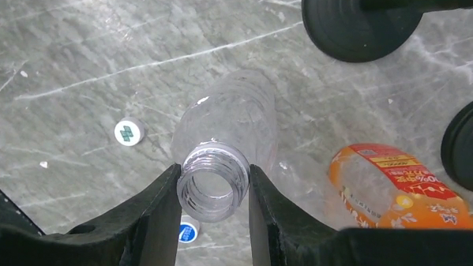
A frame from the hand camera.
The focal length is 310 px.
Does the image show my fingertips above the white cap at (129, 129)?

Nope.

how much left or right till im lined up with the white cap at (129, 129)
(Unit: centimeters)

About 9.9 cm to the left.

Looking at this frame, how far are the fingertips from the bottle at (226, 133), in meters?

0.024 m from the fingertips.

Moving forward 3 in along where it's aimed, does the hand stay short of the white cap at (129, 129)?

Yep.

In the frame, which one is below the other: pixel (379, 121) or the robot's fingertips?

In the frame, the robot's fingertips are below pixel (379, 121).

